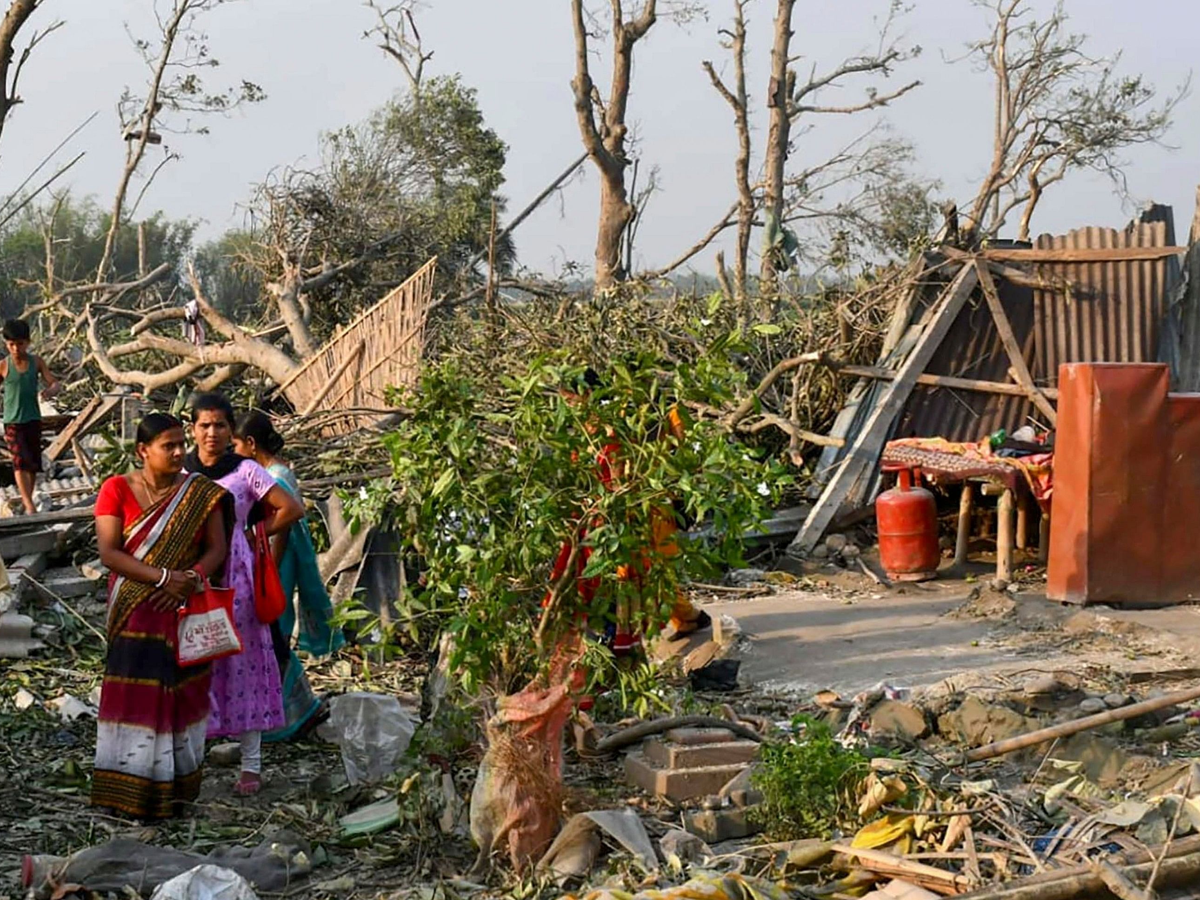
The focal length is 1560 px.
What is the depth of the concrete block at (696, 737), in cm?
588.7
